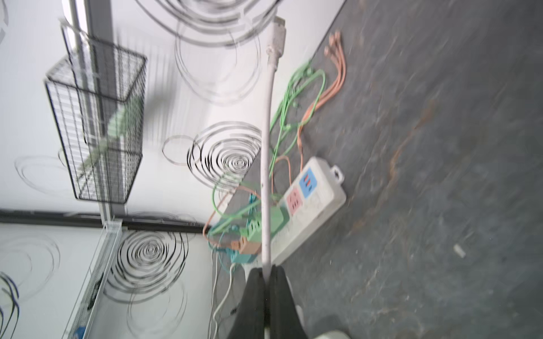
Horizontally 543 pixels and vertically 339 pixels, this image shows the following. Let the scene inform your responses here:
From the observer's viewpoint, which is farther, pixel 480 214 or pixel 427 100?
pixel 427 100

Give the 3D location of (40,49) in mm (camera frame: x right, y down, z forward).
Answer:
(-434, -214, 364)

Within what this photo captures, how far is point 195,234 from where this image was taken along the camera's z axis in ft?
2.957

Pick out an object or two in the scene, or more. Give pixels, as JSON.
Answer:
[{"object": "thin white cable", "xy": [264, 148]}]

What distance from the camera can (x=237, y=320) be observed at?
64mm

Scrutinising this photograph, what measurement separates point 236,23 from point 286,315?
1.523 feet

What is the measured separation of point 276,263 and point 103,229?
0.718 m

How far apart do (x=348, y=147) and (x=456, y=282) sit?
0.175 metres

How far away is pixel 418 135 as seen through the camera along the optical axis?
200 millimetres

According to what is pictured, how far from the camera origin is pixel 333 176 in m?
0.281

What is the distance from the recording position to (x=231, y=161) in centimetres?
66.4

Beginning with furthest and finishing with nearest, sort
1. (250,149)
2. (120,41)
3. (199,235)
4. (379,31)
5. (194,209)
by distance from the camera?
(199,235) > (194,209) > (250,149) > (120,41) > (379,31)

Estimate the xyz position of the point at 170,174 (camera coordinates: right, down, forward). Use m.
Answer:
(-0.342, 0.020, 0.679)

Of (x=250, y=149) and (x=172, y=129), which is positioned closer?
(x=172, y=129)

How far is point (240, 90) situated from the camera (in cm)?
49.1

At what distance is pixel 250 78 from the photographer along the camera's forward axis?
47.2 centimetres

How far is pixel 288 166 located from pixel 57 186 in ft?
2.507

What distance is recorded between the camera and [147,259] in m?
0.762
